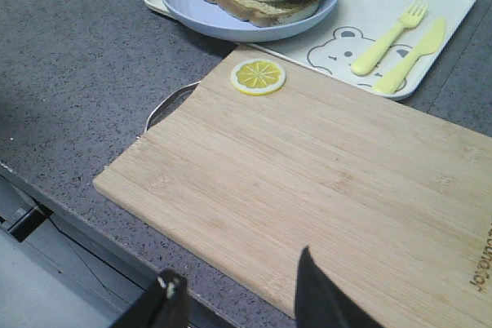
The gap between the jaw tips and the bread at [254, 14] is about 43 cm.
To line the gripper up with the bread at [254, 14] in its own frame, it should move 2 cm right and 9 cm up.
